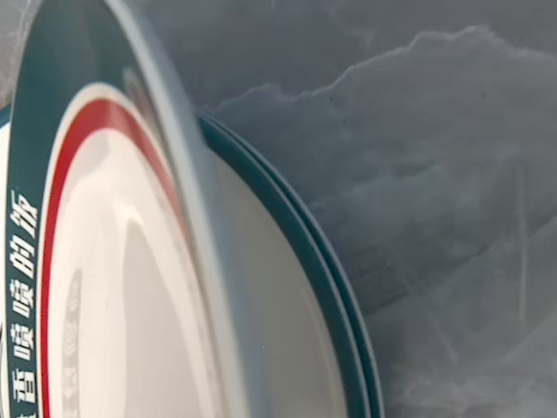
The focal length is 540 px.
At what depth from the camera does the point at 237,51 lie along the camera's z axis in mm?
162

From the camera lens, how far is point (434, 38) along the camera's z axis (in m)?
0.140

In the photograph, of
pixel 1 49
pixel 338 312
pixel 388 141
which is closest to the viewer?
pixel 338 312

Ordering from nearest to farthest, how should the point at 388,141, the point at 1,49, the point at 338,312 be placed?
the point at 338,312, the point at 388,141, the point at 1,49

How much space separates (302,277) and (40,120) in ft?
0.265

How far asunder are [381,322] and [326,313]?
2.7 centimetres

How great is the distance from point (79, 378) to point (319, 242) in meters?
0.079

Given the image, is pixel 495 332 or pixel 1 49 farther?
pixel 1 49

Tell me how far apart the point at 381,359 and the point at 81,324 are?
8.3 centimetres

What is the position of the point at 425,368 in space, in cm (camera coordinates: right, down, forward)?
(3.6, 3.9, 13.9)

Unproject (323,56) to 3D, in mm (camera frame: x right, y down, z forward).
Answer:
(10, -36, 151)

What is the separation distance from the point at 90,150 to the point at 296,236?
0.053 meters

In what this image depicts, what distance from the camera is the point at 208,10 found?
0.543 feet

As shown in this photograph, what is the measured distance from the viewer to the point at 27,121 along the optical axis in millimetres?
146

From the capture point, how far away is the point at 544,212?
130 millimetres

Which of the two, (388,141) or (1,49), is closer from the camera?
(388,141)

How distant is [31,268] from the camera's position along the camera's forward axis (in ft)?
0.504

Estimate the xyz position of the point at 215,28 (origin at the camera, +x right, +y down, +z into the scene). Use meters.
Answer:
(-0.020, -0.048, 0.164)

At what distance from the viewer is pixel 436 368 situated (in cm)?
13.8

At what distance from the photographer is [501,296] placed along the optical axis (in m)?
0.133

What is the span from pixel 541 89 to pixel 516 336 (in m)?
0.051

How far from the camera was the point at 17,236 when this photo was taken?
0.510 feet
